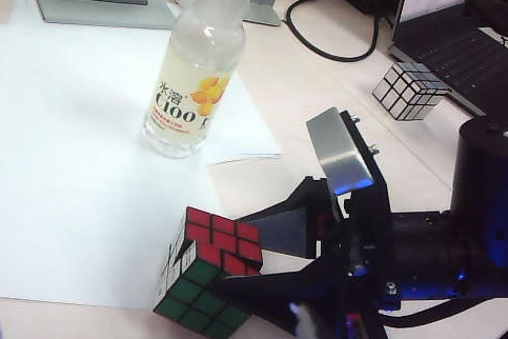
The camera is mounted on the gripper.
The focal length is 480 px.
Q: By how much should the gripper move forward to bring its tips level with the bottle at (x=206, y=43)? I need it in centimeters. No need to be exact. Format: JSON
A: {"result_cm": 31}
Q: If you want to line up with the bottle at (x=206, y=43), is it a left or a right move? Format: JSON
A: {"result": "right"}
